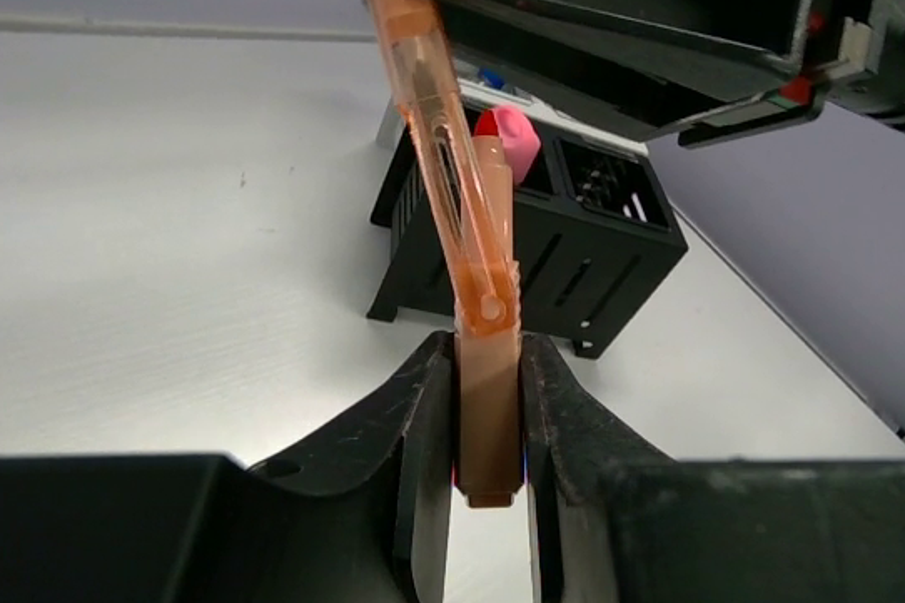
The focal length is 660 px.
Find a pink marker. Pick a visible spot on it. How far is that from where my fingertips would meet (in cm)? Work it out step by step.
Where the fingertips would meet: pixel (489, 346), depth ≈ 14.9 cm
Pink marker: pixel (505, 122), depth ≈ 41.0 cm
Ahead = object depth - fingertip depth = 41.0 - 14.9 = 26.1 cm
Right of the fingertips ≈ -0.1 cm
Down from the fingertips ≈ -11.2 cm
Total distance = √(ahead² + right² + down²) = √(26.1² + (-0.1)² + (-11.2)²) = 28.4 cm
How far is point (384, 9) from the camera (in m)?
0.124
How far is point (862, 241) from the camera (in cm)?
68.6
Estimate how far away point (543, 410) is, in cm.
9.6
